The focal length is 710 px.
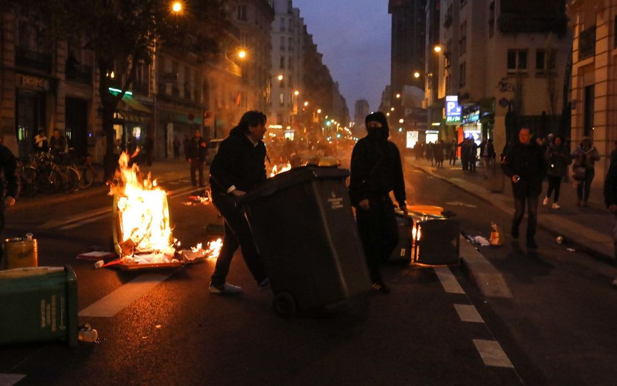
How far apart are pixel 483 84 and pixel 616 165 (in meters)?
41.1

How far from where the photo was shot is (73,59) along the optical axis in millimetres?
34031

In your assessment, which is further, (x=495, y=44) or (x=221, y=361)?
(x=495, y=44)

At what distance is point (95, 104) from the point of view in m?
36.7

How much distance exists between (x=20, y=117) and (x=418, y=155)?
3812 centimetres

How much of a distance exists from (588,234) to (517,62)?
34.4 metres

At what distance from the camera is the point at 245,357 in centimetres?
507

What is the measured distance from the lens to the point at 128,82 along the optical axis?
74.3 feet

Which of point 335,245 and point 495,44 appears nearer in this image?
point 335,245

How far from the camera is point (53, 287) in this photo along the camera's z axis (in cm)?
503

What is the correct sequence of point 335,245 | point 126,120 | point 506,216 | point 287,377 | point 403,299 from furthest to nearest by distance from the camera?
point 126,120
point 506,216
point 403,299
point 335,245
point 287,377

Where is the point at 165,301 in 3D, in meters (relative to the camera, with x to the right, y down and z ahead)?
(-1.36, 1.03, 6.75)

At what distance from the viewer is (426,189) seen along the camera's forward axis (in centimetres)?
2450

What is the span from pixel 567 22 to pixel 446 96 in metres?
15.2

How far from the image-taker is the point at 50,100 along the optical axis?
105 feet

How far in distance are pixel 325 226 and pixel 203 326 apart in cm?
131

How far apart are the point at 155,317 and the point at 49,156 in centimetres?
1493

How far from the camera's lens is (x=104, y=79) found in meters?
22.5

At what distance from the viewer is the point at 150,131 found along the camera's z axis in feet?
151

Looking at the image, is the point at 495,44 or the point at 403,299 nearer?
the point at 403,299

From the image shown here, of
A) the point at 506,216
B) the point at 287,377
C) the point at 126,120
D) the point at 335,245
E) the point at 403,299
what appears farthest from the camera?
the point at 126,120

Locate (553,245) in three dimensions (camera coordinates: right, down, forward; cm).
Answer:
(398, 86, 1155)

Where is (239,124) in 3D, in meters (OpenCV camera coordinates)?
(-0.67, -0.66, 6.88)
